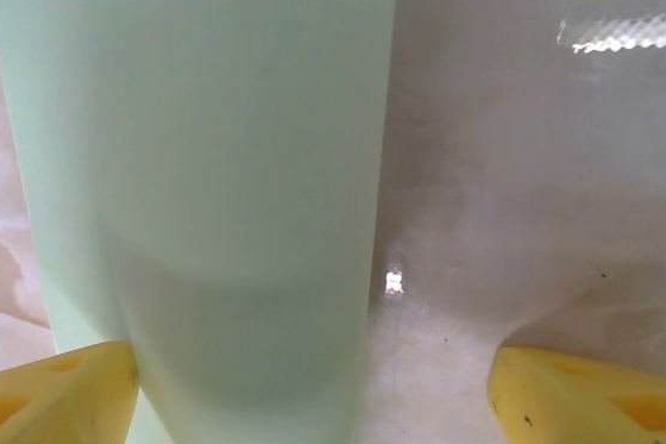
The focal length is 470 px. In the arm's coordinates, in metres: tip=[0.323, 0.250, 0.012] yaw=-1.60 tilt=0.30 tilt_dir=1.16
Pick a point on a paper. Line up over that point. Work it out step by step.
Paper: pixel (198, 135)
Going straight down, the gripper lands at: (319, 364)
Offset right in the image: about -0.017 m
Offset up in the image: about 0.048 m
Image right, in the arm's axes = (cos(yaw), sin(yaw)) = (cos(-1.60), sin(-1.60)) = (-0.029, -1.000)
Image up, in the arm's axes = (-sin(yaw), cos(yaw)) = (1.000, -0.029)
Move = offset right * image right + offset up * image up = -0.017 * (-0.029, -1.000) + 0.048 * (1.000, -0.029) = (0.048, 0.016) m
Target = tip + move = (0.323, 0.250) + (0.048, 0.016) = (0.371, 0.266) m
Distance to move = sqrt(0.048^2 + 0.016^2) = 0.051 m
Already lined up (within 0.02 m)? 0.051 >= 0.02, so no
